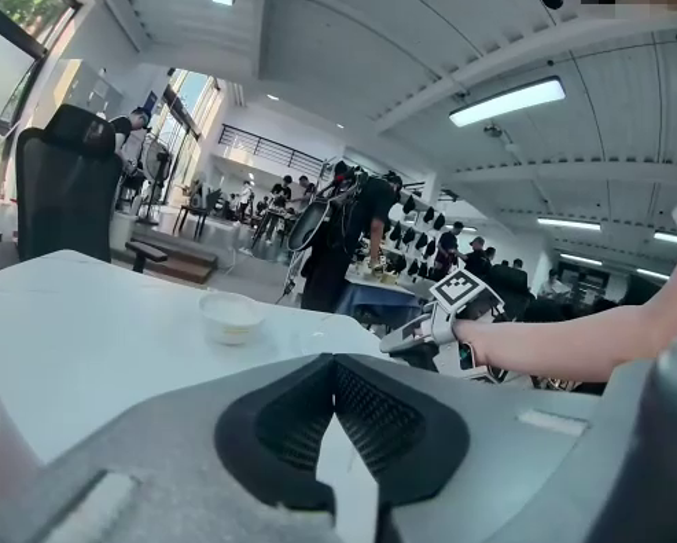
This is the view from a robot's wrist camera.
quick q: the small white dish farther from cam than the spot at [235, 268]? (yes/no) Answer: no
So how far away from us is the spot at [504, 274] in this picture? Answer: 1.40 m.
